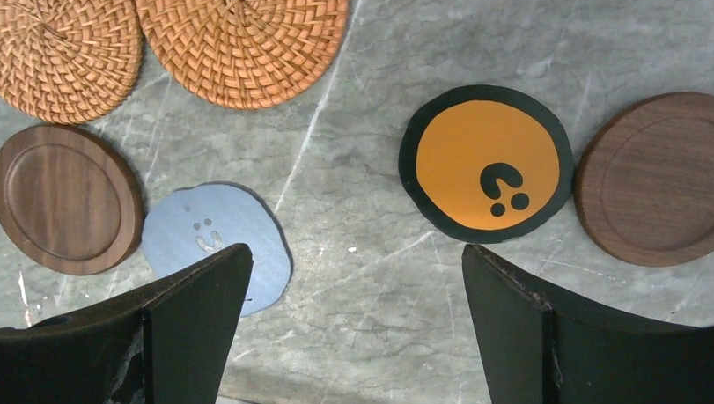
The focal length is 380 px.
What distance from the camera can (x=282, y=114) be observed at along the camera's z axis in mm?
205

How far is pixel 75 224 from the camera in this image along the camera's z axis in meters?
0.229

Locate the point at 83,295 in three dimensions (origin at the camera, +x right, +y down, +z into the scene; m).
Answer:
(-0.174, 0.059, 0.247)

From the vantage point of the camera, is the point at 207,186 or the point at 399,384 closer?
the point at 207,186

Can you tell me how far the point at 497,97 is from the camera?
0.190m

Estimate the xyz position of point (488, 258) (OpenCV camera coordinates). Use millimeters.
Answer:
(41, 18, 118)

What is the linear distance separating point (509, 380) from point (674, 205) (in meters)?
0.158

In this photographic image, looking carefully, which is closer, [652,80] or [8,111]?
[652,80]

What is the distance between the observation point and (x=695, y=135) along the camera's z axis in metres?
0.179

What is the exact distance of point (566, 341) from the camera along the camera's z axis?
0.225 ft

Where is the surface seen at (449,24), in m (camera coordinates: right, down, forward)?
(0.046, -0.087, 0.186)

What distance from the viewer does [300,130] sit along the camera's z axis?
0.206 meters

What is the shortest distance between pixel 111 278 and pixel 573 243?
27.6 cm

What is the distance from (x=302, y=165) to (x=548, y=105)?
132 mm

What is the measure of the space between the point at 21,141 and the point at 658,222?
13.73 inches

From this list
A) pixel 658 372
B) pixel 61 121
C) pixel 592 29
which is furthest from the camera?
pixel 61 121

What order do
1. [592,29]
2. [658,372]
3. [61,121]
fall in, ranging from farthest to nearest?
[61,121]
[592,29]
[658,372]

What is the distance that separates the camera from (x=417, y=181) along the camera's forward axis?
20.4 cm

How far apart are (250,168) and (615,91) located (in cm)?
19.4

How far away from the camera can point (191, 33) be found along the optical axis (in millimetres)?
194

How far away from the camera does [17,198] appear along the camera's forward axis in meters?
0.228

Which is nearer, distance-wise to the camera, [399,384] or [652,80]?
[652,80]

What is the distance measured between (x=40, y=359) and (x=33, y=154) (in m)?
0.218
